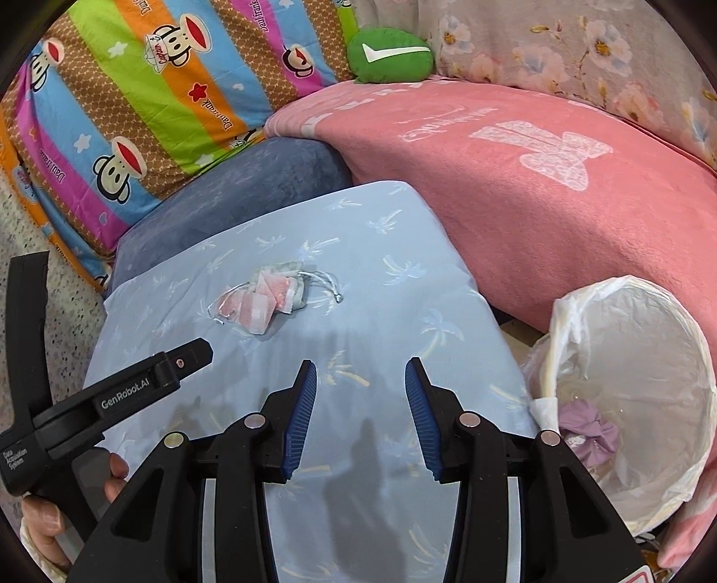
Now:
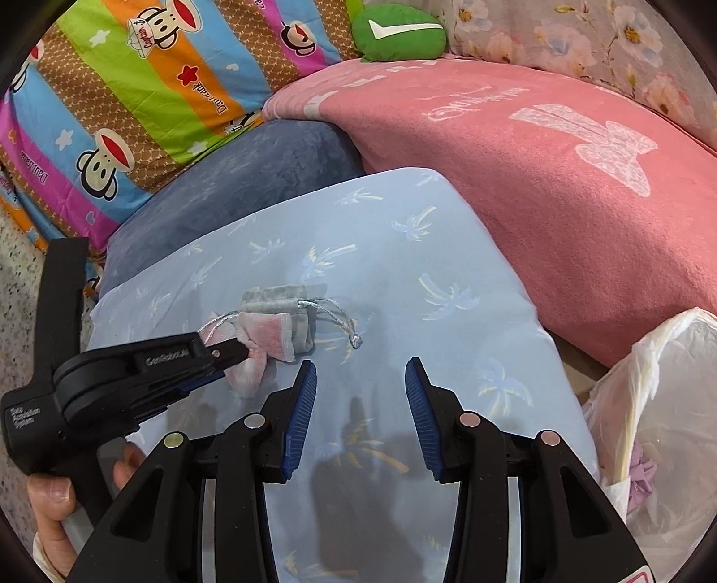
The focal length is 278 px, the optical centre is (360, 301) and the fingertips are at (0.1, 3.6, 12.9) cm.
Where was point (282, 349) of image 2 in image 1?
[285, 302]
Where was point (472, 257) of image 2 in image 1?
[424, 243]
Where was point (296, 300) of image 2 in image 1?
[297, 271]
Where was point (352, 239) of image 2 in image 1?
[336, 234]
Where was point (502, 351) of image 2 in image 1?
[441, 304]
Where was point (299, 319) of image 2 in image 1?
[298, 284]
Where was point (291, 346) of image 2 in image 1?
[291, 302]
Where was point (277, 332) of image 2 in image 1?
[283, 289]
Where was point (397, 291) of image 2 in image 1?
[366, 267]
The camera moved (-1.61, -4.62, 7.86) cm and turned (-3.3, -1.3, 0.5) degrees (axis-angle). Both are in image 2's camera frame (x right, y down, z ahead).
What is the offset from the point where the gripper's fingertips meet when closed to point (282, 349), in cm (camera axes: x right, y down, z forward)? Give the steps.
In image 1: (285, 302)
Lens distortion: small
Without the rotation = (285, 302) rotated by (3.3, 1.3, -0.5) degrees = (292, 287)
Parallax in y = 287 - 349 = -62 px
Pixels from centre = 287 - 301 = -14 px
Depth = (focal length · move down - pixels from centre · move ahead) / parallax = (278 · (-4.62) - (-14) · 7.86) / (-62) = (-1284.36 - (-110.04)) / (-62) = -1174.32 / (-62) = 18.9 cm
Right of the camera ≈ -5.5 cm
Down from the camera ≈ 3.3 cm
From the fingertips = (right, down, depth) - fingertips = (-5.5, 3.3, 18.9) - (0.1, 3.6, 12.9) = (-5.6, -0.3, 6.0) cm
Would the fingertips close on that exact spot? no
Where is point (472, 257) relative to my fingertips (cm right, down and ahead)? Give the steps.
In image 1: (424, 243)
Lens distortion: too large to triangulate
Depth by eye ≈ 22.1 cm
Right of the camera ≈ 9.5 cm
Down from the camera ≈ -3.7 cm
From the fingertips = (right, down, depth) - fingertips = (9.5, -3.7, 22.1) - (0.1, 3.6, 12.9) = (9.4, -7.3, 9.2) cm
Would the fingertips close on that exact spot? no
